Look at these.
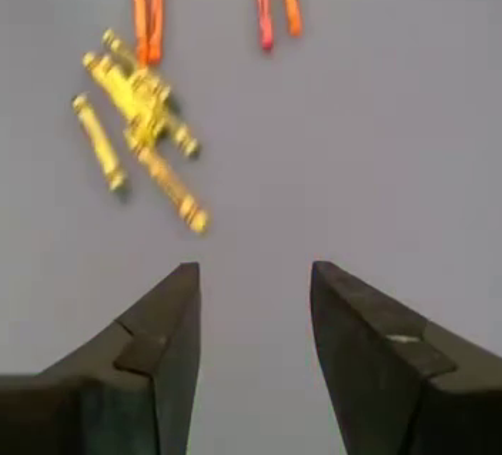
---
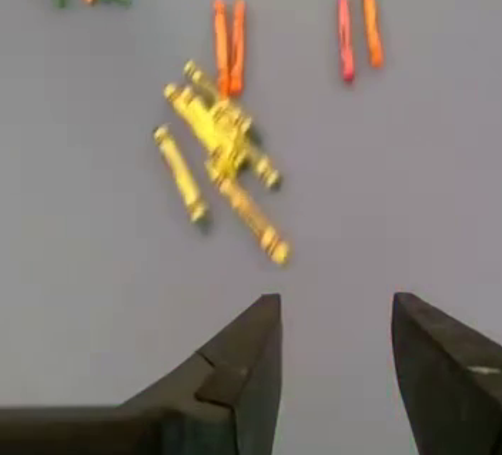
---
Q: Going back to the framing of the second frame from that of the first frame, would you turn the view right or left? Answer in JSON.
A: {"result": "left"}
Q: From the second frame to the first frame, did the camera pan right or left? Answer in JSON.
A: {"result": "right"}
